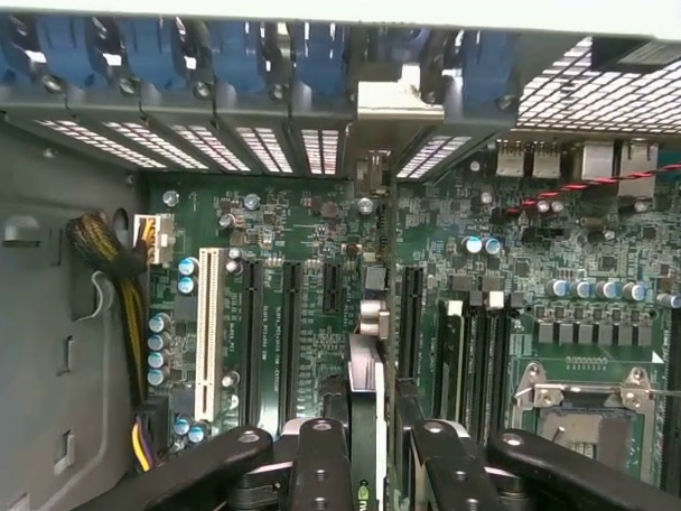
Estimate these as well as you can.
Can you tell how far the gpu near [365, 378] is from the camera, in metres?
0.135 metres
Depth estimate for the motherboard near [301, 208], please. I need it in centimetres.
22.8 centimetres
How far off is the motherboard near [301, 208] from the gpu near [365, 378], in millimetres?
115 millimetres
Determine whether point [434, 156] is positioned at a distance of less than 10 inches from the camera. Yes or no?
yes
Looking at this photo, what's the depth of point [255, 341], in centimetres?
22.6 centimetres
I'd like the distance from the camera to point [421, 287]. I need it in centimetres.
22.2 centimetres
